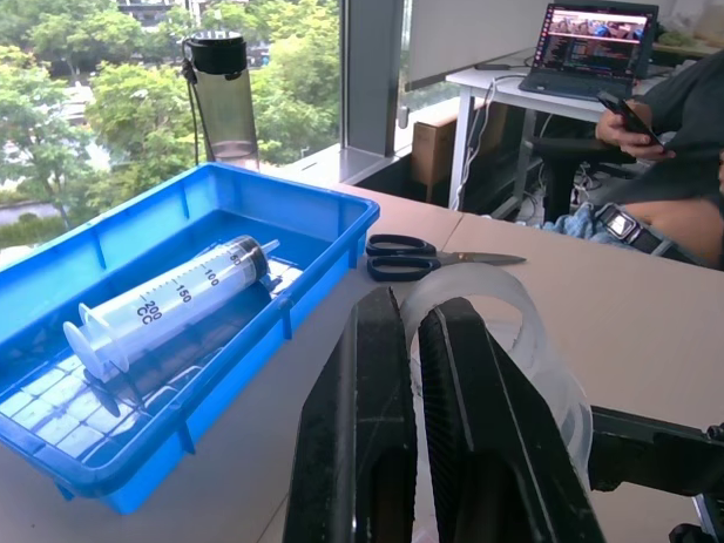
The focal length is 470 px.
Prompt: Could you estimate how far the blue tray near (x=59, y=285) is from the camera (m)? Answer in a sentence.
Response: From where the picture was taken, the blue tray near (x=59, y=285) is about 0.411 m away.

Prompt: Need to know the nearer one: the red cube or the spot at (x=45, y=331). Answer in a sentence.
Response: I'd need a view that shows the red cube, and this one doesn't.

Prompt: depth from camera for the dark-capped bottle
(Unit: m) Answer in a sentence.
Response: The camera's distance to the dark-capped bottle comes out to 0.562 m.

